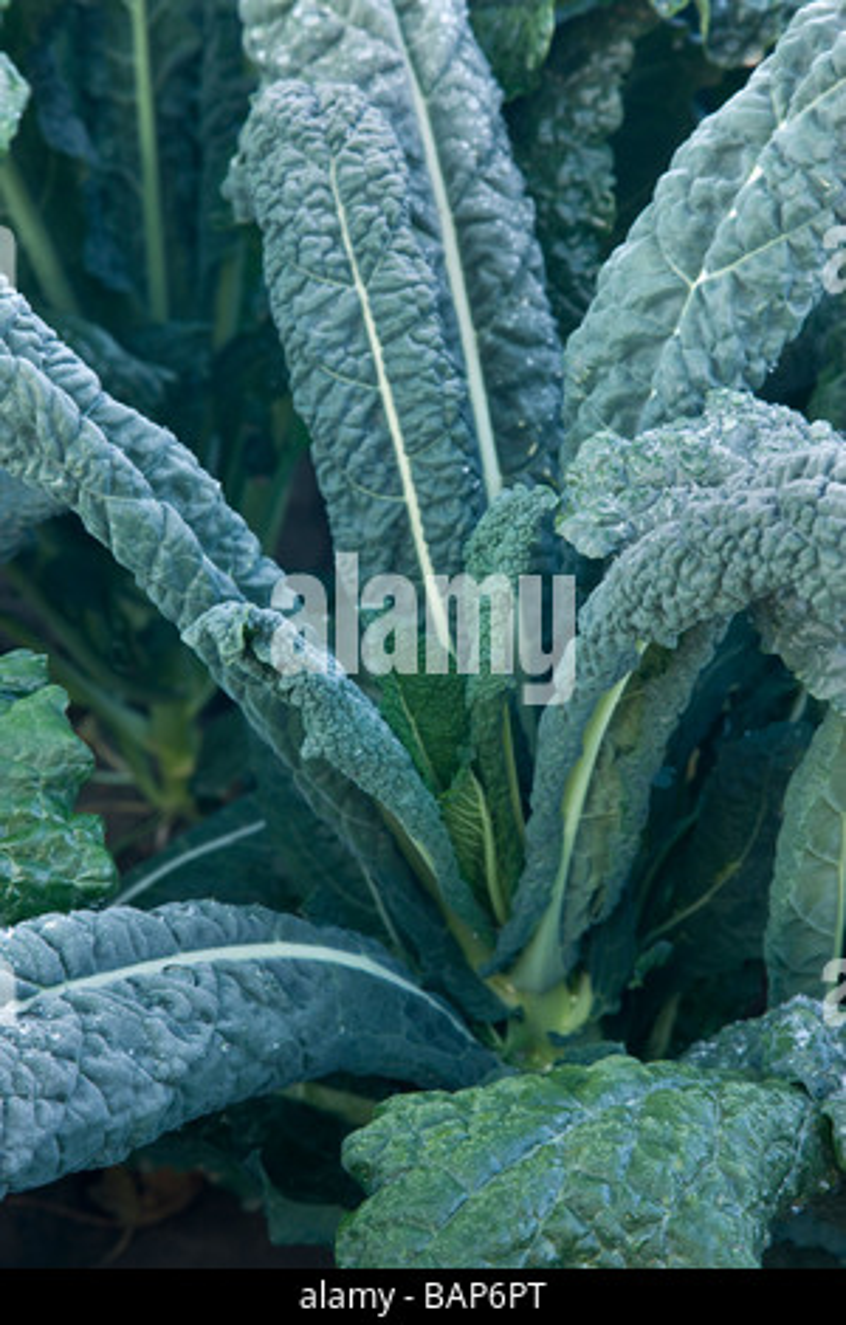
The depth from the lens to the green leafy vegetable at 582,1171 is 689 mm.
